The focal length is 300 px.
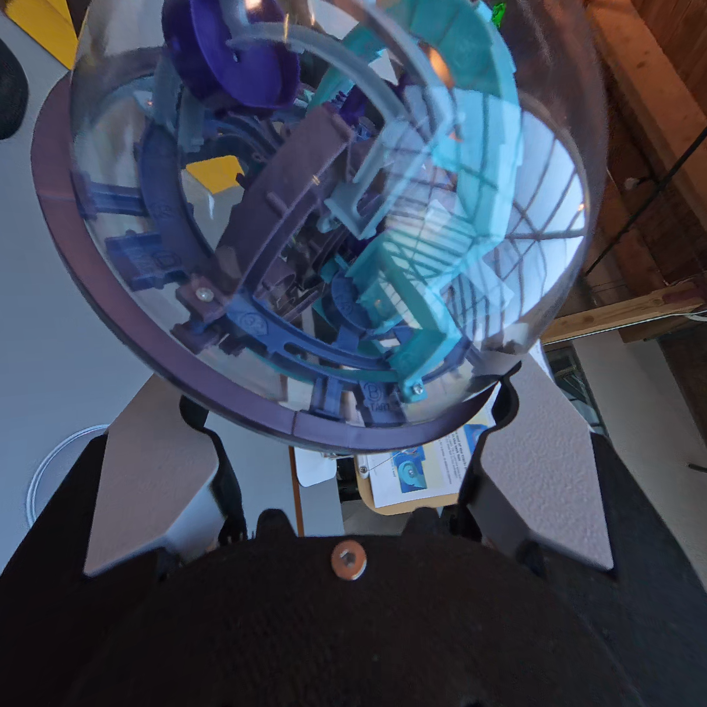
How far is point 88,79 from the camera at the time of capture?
0.067m

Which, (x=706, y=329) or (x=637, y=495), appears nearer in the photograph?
(x=637, y=495)

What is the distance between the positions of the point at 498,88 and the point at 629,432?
4.441m

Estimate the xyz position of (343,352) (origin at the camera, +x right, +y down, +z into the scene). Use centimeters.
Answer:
(-0.3, 0.0, 8.6)

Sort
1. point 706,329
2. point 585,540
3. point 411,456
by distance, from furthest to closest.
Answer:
point 706,329, point 411,456, point 585,540

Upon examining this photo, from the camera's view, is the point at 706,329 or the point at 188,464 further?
the point at 706,329

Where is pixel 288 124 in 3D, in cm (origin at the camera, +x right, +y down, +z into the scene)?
(-1.6, -5.8, 7.6)

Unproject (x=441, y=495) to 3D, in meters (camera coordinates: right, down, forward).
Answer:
(0.146, 0.234, 0.491)

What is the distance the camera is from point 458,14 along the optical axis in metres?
0.062

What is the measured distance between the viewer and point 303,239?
2.87 inches

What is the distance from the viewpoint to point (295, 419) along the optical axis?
0.239ft

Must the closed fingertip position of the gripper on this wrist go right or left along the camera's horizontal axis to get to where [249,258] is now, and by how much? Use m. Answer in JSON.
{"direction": "left", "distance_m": 0.024}

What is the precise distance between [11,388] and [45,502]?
0.096 metres

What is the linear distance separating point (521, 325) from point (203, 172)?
3.70 inches

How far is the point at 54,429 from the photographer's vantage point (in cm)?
25.6

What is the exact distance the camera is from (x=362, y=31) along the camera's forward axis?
2.41 inches

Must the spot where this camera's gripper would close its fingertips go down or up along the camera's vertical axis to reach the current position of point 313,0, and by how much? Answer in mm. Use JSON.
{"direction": "up", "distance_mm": 59}

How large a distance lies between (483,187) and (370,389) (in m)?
0.055

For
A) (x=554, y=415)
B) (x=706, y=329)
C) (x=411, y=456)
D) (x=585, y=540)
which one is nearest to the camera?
(x=585, y=540)

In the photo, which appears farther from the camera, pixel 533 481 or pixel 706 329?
pixel 706 329

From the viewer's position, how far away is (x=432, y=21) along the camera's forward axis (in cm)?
6.2

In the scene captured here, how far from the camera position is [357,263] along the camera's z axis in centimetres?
9.2

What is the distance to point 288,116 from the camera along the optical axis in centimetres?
7.2

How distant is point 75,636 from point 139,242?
0.236 feet

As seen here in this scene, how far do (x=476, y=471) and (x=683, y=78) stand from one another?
4.424 m

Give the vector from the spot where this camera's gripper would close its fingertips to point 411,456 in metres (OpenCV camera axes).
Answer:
(0.101, 0.191, 0.358)

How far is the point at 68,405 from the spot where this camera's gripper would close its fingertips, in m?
0.289
